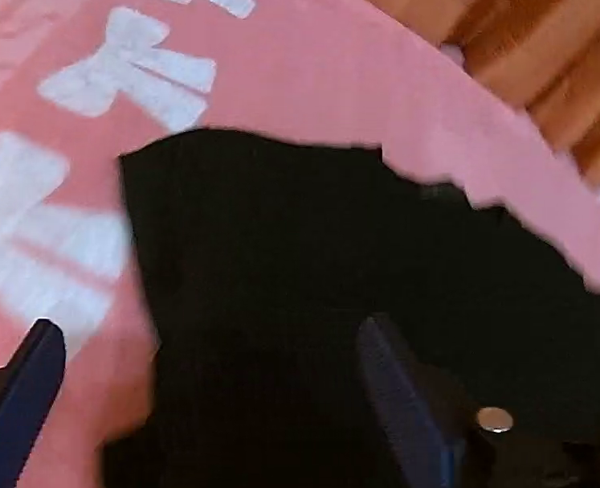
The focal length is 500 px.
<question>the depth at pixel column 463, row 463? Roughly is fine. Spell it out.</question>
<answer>seven centimetres</answer>
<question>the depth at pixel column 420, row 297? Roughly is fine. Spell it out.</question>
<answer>thirty-two centimetres</answer>
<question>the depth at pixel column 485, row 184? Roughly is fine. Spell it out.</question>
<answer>forty-five centimetres</answer>
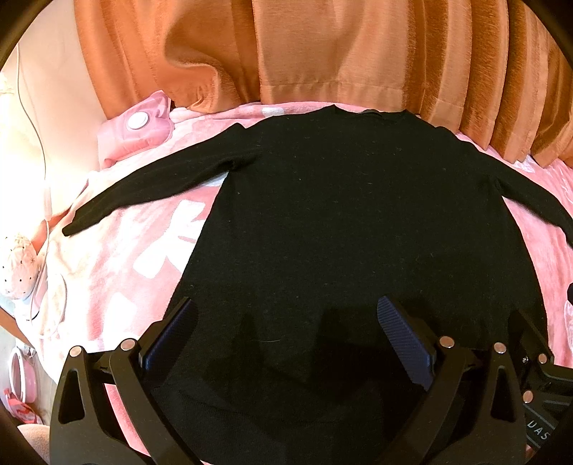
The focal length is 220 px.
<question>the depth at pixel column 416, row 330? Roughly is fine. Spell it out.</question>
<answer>eight centimetres</answer>
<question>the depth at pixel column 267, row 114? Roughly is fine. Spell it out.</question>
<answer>forty centimetres</answer>
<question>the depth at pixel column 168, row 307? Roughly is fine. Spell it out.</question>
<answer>eighteen centimetres</answer>
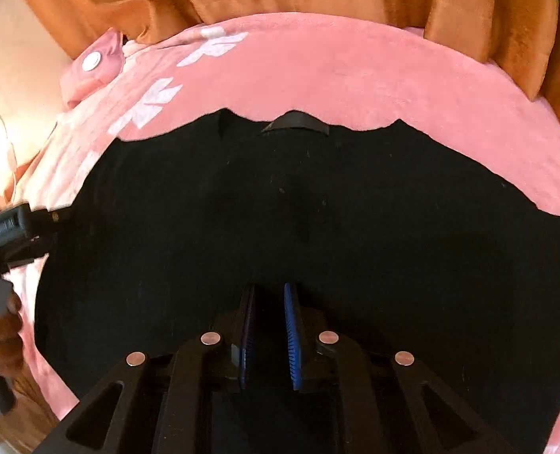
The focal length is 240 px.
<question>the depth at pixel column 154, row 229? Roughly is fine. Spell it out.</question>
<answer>fifteen centimetres</answer>
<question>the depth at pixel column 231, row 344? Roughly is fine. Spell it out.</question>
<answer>eight centimetres</answer>
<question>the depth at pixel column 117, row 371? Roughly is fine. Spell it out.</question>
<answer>five centimetres</answer>
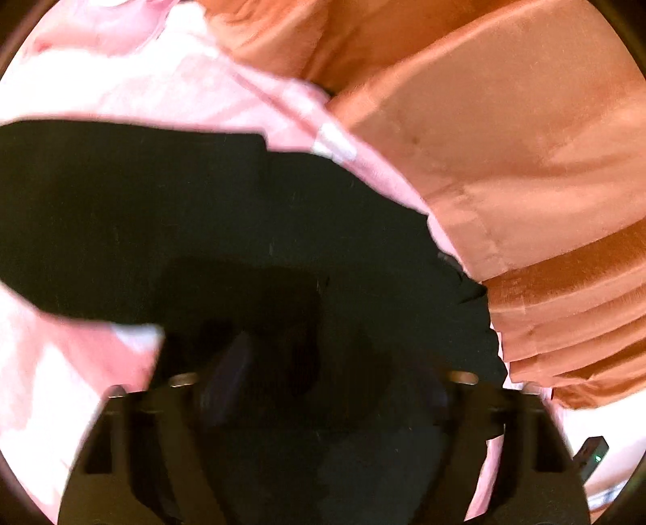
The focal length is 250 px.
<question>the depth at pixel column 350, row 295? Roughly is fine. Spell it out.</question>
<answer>eighteen centimetres</answer>
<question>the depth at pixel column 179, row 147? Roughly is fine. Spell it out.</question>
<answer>fourteen centimetres</answer>
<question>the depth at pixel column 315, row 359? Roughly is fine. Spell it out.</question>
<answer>fourteen centimetres</answer>
